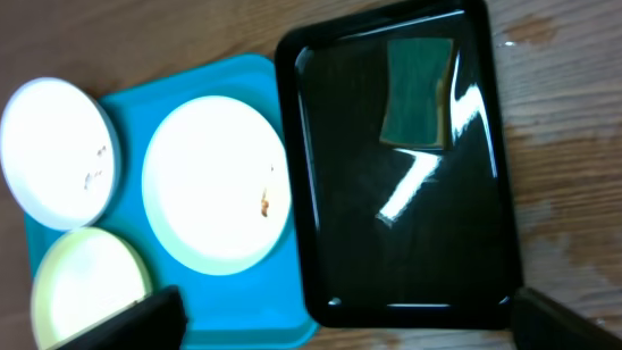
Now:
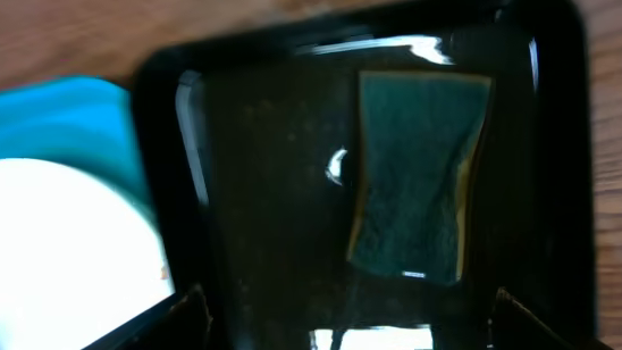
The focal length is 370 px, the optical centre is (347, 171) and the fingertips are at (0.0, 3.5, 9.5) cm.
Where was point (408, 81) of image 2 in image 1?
[409, 40]
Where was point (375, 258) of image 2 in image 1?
[393, 132]
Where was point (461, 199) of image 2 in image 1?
[439, 100]
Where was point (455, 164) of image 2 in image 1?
[435, 81]
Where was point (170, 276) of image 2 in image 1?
[285, 156]
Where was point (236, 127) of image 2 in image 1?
[325, 78]
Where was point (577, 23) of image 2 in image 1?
[485, 7]
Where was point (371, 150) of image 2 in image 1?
[392, 77]
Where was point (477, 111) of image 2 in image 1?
[445, 55]
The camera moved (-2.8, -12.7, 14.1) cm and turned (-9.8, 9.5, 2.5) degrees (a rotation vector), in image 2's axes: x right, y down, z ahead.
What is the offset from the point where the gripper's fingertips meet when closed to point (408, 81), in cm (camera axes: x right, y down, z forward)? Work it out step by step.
In image 1: (409, 40)
Lens distortion: small
With the camera's turn undone = (409, 40) rotated by (9.8, -9.5, -2.5) degrees = (342, -36)
Disparity in y = -36 - 81 = -117 px
Pixels from centre = -36 - 171 = -207 px
Depth = (focal length * move down - pixels from centre * move ahead) / disparity = (370 * (-12.7) - (-207) * 14.1) / (-117) = (-4699 - (-2918.7)) / (-117) = -1780.3 / (-117) = 15.2 cm
Right of the camera = (x - centre x) * depth / focal length = (408 - 347) * 15.2 / 370 = 2.5 cm
Down from the camera = (y - centre y) * depth / focal length = (81 - 171) * 15.2 / 370 = -3.7 cm
Offset = (right, down, depth) - fingertips = (2.5, -3.7, 15.2) - (0.0, 3.5, 9.5) = (2.5, -7.2, 5.7) cm
Would the fingertips close on that exact spot? no
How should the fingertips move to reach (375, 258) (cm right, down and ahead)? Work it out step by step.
In image 1: (393, 132)
Lens distortion: small
With the camera's turn undone = (393, 132) rotated by (9.8, -9.5, -2.5) degrees = (329, 66)
Disparity in y = 66 - 258 = -192 px
Pixels from centre = 66 - 171 = -105 px
Depth = (focal length * move down - pixels from centre * move ahead) / disparity = (370 * (-12.7) - (-105) * 14.1) / (-192) = (-4699 - (-1480.5)) / (-192) = -3218.5 / (-192) = 16.8 cm
Right of the camera = (x - centre x) * depth / focal length = (375 - 347) * 16.8 / 370 = 1.3 cm
Down from the camera = (y - centre y) * depth / focal length = (258 - 171) * 16.8 / 370 = 4.0 cm
Offset = (right, down, depth) - fingertips = (1.3, 4.0, 16.8) - (0.0, 3.5, 9.5) = (1.3, 0.5, 7.3) cm
Would the fingertips close on that exact spot? no
